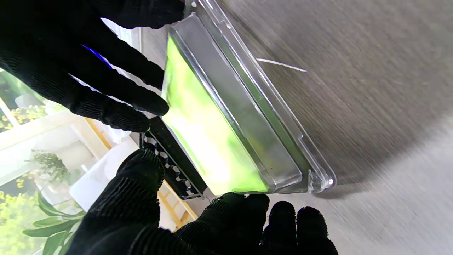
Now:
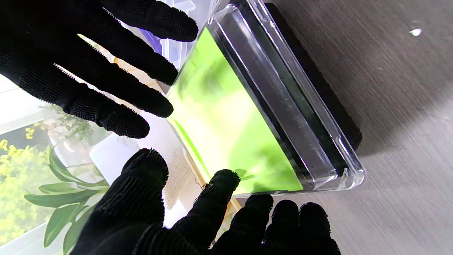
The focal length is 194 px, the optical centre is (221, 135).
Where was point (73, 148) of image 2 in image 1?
[56, 190]
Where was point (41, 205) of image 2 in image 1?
[36, 236]
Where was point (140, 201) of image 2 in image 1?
on the gripper
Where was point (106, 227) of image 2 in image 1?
on the gripper
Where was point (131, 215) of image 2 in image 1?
on the gripper
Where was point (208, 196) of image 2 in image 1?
on the gripper
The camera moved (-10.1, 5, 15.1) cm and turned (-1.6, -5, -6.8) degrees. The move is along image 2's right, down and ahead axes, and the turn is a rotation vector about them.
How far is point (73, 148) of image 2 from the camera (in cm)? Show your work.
Same point in image 1: (56, 190)
Lens distortion: small
Without the rotation = (56, 190) rotated by (1.6, 5, 6.8) degrees = (80, 163)
Parallax in y = 163 - 148 = 15 px
Pixels from centre = 163 - 135 = 28 px
Depth = (focal length * move down - pixels from centre * move ahead) / parallax = (194 * 5 - 28 * 15.1) / 15 = (970 - 422.8) / 15 = 547.2 / 15 = 36.5 cm
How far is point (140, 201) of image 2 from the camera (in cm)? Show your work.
Same point in image 1: it moves with the camera, so can't triangulate
Depth by eye ~ 6.7 cm
